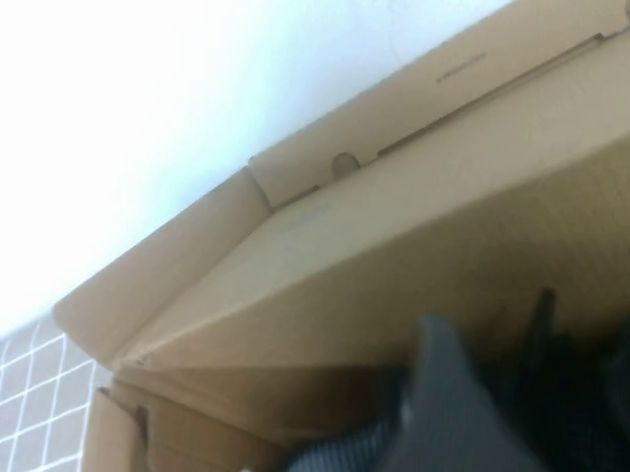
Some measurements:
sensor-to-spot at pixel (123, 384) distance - 26 cm.
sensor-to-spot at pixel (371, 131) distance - 41 cm.
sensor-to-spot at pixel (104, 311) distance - 28 cm.
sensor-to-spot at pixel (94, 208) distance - 52 cm.
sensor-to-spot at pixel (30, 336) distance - 59 cm.
